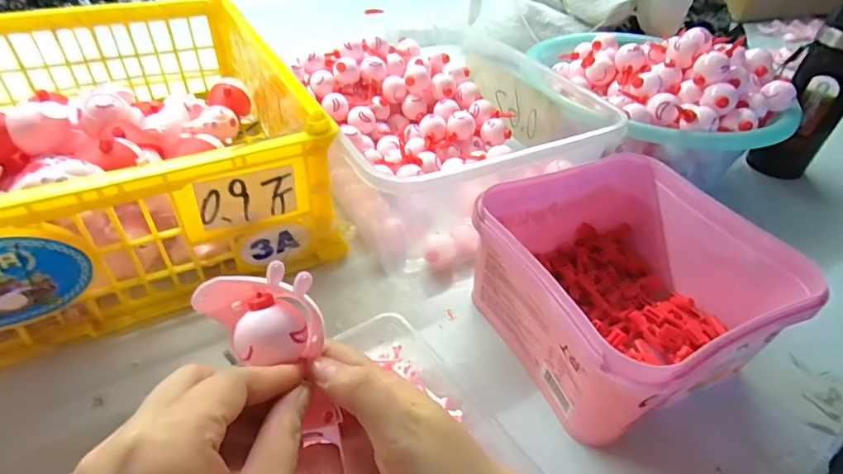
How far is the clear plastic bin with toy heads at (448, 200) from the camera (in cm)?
55.6
